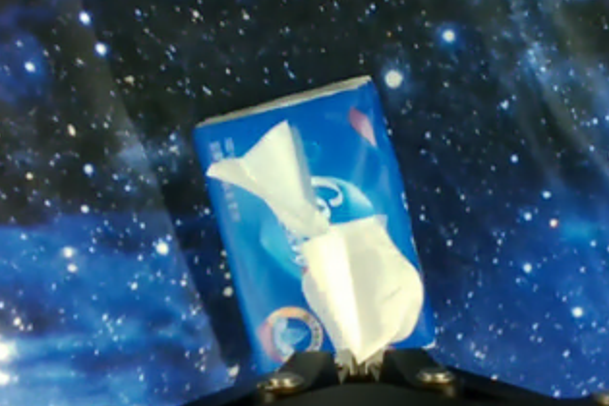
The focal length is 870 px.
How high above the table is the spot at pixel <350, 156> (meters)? 0.058
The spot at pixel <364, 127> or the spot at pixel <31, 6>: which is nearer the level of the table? spot at pixel <31, 6>
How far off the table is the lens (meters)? 0.445
